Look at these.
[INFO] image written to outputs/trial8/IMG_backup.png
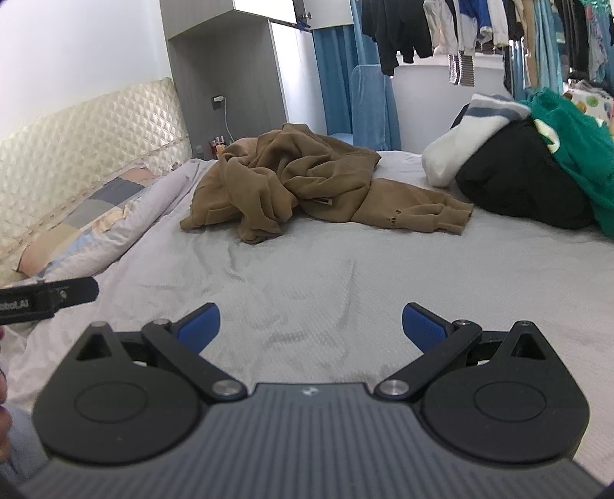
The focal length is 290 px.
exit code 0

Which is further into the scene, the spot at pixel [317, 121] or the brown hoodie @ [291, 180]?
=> The spot at pixel [317, 121] sits farther back.
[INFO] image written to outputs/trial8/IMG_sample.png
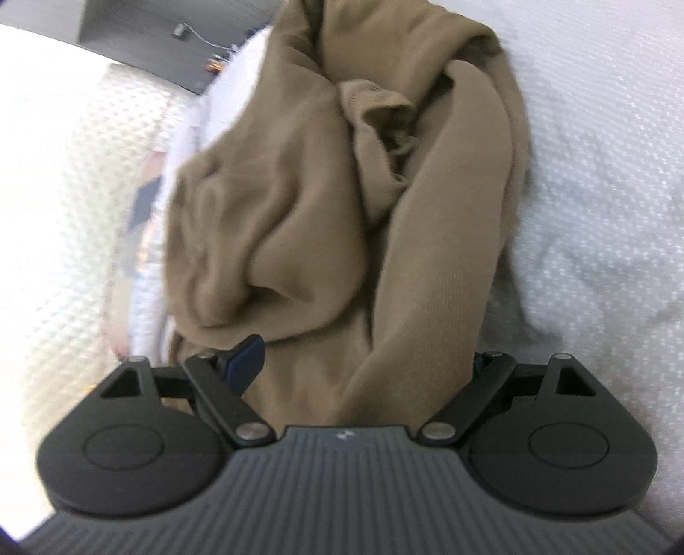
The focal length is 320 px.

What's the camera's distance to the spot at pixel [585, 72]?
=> I'd say 5.1 inches.
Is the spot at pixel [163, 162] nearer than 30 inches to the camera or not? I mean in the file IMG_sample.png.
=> nope
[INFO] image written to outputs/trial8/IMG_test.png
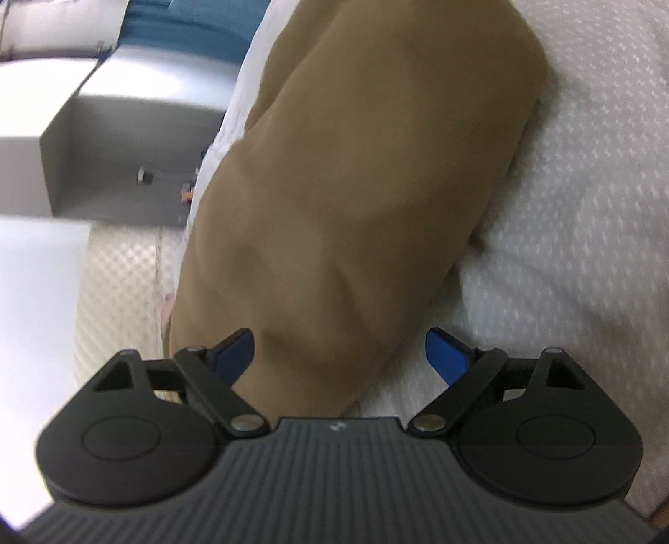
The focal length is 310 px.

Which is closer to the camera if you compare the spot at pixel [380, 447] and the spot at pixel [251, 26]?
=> The spot at pixel [380, 447], I think.
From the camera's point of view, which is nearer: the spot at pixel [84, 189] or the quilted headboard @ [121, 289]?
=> The closer one is the quilted headboard @ [121, 289].
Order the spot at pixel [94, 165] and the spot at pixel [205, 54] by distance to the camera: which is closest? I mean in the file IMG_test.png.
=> I'd say the spot at pixel [94, 165].
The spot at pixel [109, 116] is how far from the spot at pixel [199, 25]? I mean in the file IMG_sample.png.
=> Around 28.3 inches.
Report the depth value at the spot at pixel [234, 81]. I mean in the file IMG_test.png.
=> I'd say 63.1 inches.
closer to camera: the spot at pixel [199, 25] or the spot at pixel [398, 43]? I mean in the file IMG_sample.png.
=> The spot at pixel [398, 43], by the look of it.
